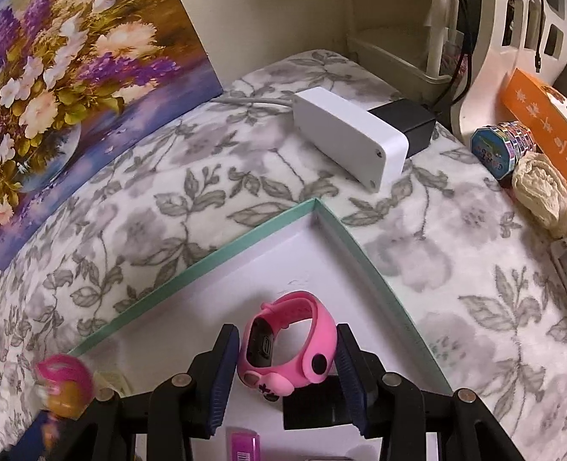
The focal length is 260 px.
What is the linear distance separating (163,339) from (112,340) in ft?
0.186

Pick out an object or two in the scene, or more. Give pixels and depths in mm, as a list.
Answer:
- white box (348,139): 195 mm
- tray (241,283): 188 mm
- bed cover (476,278): 156 mm
- pink watch (286,350): 160 mm

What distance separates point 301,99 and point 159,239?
0.602 feet

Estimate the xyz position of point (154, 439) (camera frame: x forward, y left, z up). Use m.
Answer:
(0.044, 0.033, -0.052)

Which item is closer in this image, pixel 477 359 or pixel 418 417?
pixel 418 417

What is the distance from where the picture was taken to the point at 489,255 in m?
0.161

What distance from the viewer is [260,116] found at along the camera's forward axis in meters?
0.284

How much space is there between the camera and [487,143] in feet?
0.630

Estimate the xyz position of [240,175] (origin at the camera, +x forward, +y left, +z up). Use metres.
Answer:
(0.243, 0.041, 0.053)

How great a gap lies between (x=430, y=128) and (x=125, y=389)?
1.159 feet

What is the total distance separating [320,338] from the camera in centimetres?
9.6

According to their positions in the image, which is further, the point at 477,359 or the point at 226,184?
the point at 226,184

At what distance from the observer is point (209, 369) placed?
3.08 inches

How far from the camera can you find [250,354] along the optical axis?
4.23 inches

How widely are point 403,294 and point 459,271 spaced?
0.166 feet

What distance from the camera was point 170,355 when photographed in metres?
0.171

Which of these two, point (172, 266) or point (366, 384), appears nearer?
point (366, 384)

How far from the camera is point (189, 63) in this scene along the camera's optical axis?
28.0 centimetres
